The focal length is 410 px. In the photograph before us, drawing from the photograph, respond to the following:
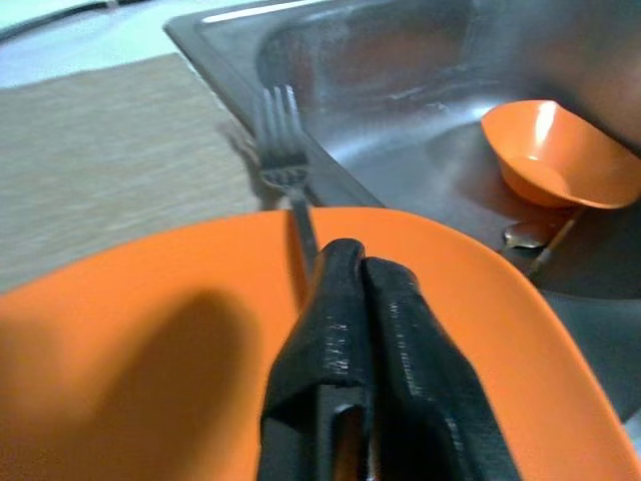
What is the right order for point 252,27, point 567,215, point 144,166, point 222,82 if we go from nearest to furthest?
1. point 144,166
2. point 222,82
3. point 252,27
4. point 567,215

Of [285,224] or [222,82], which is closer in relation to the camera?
[285,224]

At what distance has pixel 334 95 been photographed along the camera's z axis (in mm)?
450

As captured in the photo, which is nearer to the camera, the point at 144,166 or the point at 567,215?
the point at 144,166

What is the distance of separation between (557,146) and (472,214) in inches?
6.75

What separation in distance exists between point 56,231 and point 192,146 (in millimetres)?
85

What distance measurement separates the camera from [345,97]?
461 mm

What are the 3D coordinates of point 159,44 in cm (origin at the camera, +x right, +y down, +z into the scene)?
(-13.2, -16.1, 32.4)

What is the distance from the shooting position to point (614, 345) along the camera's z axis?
15.9cm

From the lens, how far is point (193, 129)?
24.8 cm

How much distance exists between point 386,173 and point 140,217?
344 millimetres

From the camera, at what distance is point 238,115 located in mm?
264

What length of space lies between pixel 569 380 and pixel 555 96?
1.660 ft

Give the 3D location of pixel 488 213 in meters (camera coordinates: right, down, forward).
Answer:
(0.183, -0.035, 0.456)

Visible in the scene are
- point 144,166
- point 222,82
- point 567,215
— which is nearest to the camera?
point 144,166

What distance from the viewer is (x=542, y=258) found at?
0.406 meters

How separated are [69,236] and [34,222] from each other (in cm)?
2.2

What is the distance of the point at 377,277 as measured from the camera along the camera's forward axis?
0.081 meters

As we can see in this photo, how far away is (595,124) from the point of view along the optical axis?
49.9 cm

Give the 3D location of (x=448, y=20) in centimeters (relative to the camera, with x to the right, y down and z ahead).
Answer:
(14.5, -26.4, 47.5)

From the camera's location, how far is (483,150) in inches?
20.24

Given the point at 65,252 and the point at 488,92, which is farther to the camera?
the point at 488,92

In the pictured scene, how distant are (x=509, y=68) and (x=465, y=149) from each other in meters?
0.135
